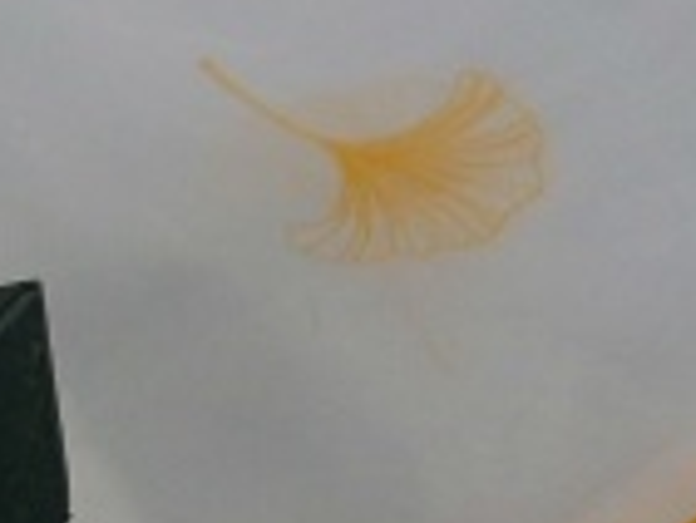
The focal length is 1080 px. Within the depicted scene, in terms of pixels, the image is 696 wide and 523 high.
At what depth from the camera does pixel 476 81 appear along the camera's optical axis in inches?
7.45

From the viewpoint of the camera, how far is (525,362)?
0.15 meters

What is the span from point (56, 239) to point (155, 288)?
18 mm

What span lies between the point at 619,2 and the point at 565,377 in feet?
0.27

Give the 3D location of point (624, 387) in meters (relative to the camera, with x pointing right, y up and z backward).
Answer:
(0.040, -0.018, -0.153)

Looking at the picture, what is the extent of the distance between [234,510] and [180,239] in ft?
0.15

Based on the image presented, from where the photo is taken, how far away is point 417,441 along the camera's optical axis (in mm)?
147

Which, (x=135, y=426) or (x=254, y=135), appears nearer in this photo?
(x=135, y=426)

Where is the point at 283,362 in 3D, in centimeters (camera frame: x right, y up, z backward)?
(-0.9, -1.5, -15.4)

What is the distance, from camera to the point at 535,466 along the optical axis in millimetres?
145

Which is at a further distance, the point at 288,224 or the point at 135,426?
the point at 288,224

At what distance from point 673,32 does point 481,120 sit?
0.142 feet

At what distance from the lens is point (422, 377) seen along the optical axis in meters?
0.15

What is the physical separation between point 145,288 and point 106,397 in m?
0.02

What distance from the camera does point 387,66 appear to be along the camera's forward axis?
19.1 cm

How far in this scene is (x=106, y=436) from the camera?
147 mm

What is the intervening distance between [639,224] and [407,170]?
38 mm

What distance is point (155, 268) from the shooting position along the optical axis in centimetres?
16.4

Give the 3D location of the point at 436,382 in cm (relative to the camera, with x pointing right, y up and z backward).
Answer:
(1.3, -1.8, -15.3)

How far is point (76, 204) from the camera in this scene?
0.17 m
